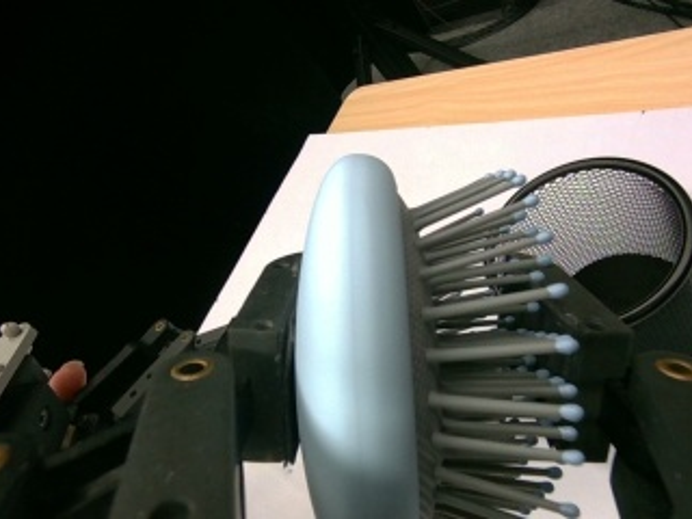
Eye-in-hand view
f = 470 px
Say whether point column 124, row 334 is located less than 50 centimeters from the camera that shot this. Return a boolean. false
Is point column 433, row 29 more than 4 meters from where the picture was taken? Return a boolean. false
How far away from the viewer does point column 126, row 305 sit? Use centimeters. 113.3 centimeters
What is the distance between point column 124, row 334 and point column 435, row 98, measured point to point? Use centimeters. 93.7 centimeters
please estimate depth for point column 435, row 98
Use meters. 0.526 meters
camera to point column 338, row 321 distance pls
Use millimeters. 68 millimeters
